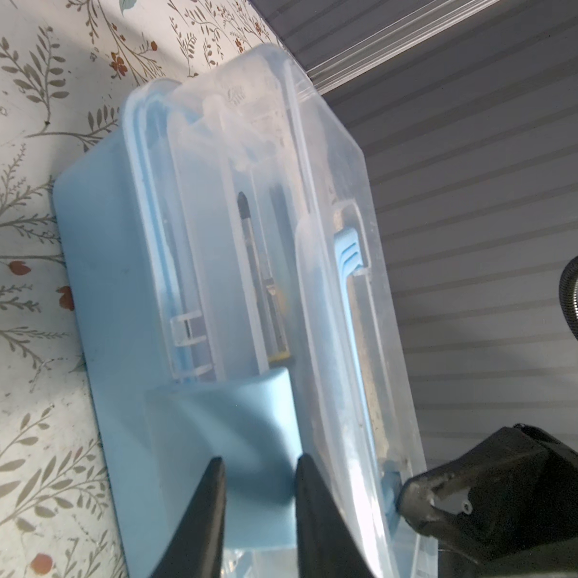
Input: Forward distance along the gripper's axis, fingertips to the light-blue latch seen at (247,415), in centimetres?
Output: 1.1 centimetres.
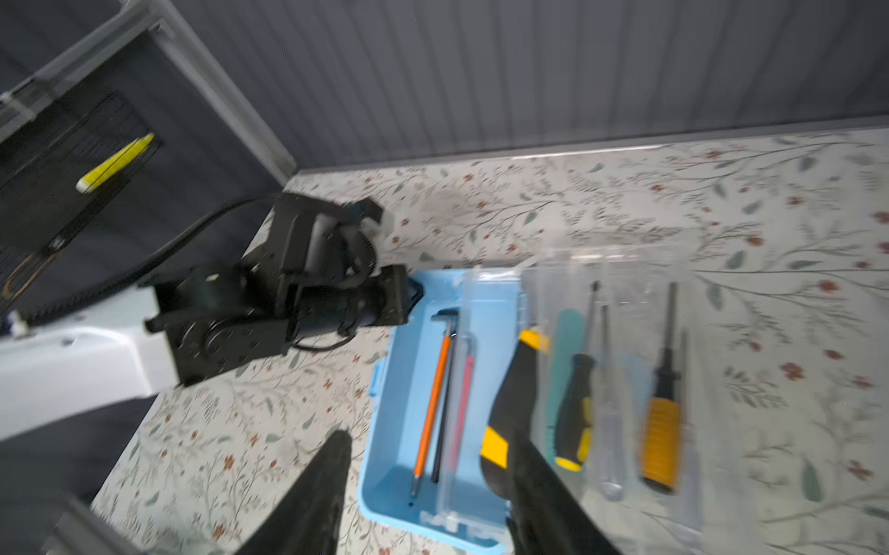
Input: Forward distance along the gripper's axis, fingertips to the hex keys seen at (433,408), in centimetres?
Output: 21.5 centimetres.
